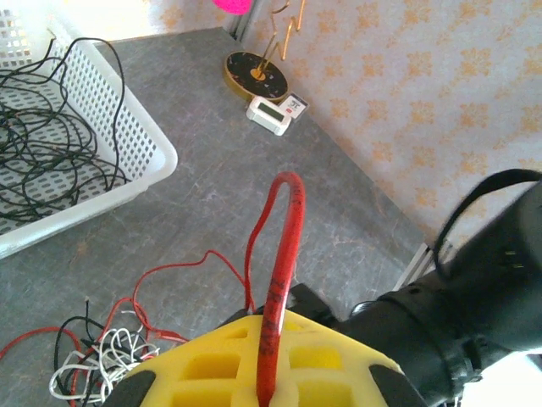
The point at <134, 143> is 6.6 cm above the table.
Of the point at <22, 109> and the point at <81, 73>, the point at <81, 73> is higher.
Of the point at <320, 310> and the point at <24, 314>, the point at <320, 310> is higher.
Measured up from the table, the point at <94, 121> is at 2.7 cm.
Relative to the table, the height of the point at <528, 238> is 39.1 cm.
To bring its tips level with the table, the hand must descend 36.0 cm.
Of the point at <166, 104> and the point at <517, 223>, the point at <517, 223> is higher.
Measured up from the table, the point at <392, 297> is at 31.1 cm.
